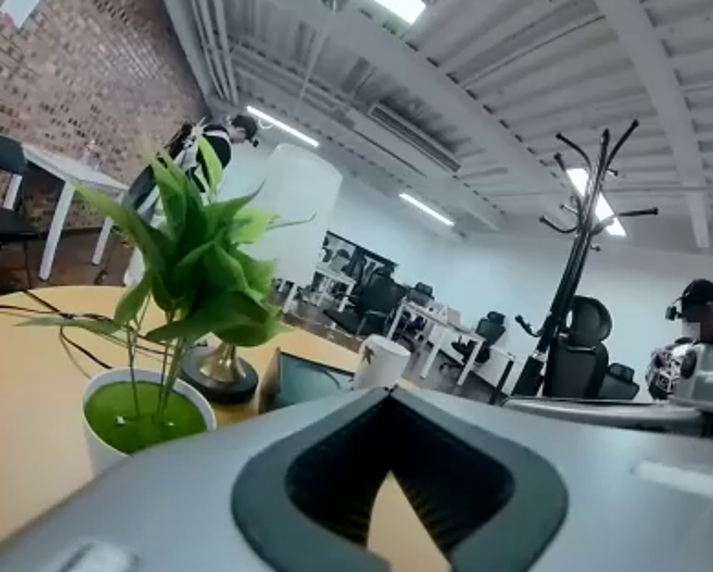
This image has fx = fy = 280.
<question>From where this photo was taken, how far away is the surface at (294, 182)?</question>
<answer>about 0.35 m</answer>
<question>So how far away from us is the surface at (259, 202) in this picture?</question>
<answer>about 0.34 m</answer>
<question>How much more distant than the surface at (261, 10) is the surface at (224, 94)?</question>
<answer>about 1.51 m</answer>
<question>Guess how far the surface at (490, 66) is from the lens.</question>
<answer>about 1.71 m</answer>
